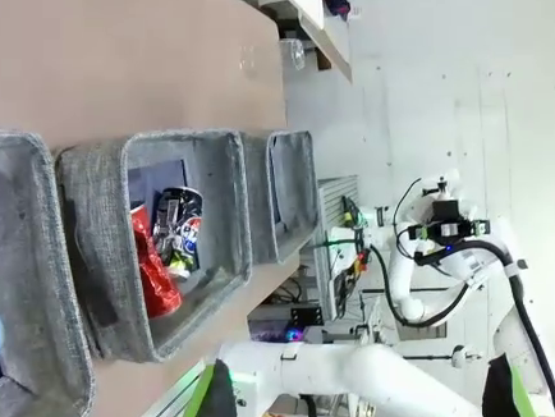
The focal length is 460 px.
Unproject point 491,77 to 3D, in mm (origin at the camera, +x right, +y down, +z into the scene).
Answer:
(1590, -1030, 3173)

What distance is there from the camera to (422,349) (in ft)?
10.938

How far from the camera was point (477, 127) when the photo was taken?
3.259 m

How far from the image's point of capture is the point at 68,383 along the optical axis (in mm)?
340

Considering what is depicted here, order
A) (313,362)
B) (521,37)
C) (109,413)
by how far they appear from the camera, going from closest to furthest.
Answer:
(109,413) < (313,362) < (521,37)

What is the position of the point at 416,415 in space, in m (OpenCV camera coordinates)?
(0.255, 0.387, 0.783)

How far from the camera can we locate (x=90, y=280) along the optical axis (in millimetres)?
415

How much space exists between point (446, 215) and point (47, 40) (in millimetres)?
737

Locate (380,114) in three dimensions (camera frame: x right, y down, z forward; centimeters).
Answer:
(78.5, -74.0, 350.3)

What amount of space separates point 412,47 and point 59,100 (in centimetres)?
337.7

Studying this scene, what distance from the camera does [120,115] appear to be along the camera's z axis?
520 millimetres

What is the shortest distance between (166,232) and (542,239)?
3.410 metres

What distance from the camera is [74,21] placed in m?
0.441

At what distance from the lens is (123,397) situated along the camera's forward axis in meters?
0.478

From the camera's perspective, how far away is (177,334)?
47.8cm

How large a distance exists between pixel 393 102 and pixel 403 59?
0.357 metres

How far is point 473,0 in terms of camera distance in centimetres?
313.2

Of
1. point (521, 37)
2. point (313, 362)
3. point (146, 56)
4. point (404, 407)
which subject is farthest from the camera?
point (521, 37)

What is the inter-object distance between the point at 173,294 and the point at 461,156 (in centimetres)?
324.3

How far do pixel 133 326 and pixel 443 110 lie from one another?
335.0cm

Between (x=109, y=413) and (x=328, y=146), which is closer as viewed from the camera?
(x=109, y=413)

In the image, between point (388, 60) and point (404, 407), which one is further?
point (388, 60)

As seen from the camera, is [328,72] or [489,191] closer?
[489,191]
